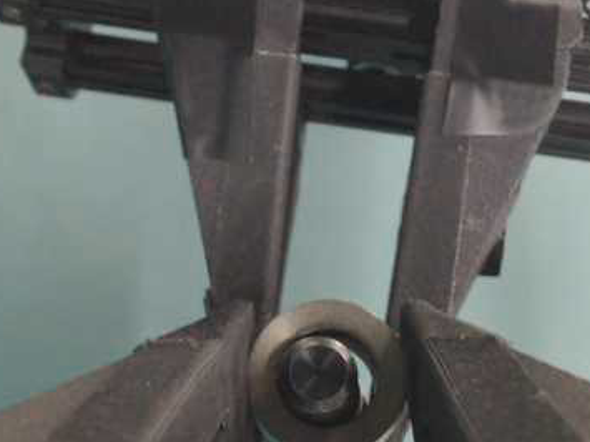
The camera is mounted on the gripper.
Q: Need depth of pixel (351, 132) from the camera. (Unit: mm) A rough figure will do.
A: 297mm
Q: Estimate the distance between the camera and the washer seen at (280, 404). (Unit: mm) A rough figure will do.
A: 147mm
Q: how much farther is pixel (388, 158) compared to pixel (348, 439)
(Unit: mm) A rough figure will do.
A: 148mm
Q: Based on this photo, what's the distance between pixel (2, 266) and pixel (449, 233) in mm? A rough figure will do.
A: 135mm
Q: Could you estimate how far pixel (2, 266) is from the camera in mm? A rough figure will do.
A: 239mm
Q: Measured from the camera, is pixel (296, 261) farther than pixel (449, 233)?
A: yes
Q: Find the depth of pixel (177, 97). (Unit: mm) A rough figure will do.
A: 136mm
